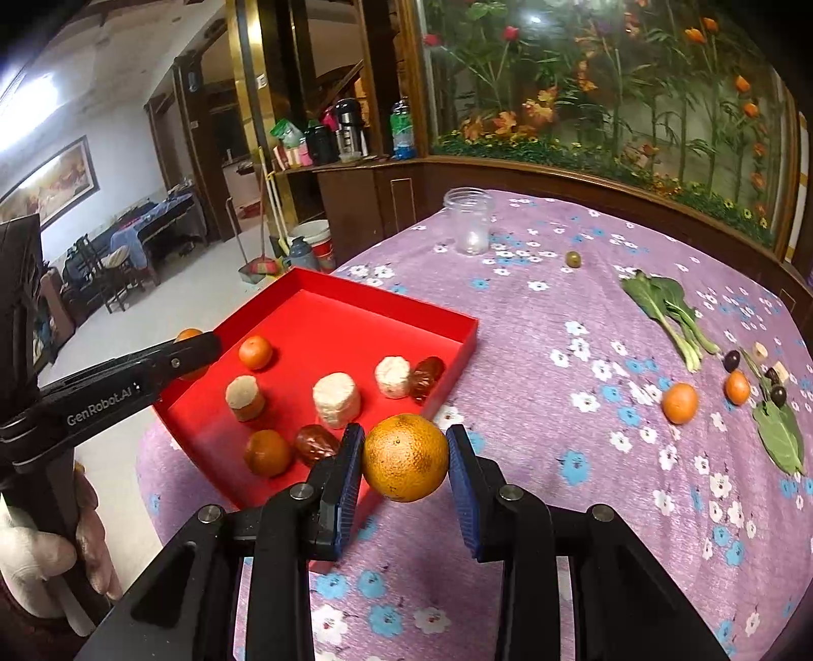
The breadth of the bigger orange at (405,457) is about three centimetres.
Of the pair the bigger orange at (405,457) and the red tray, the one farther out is the red tray.
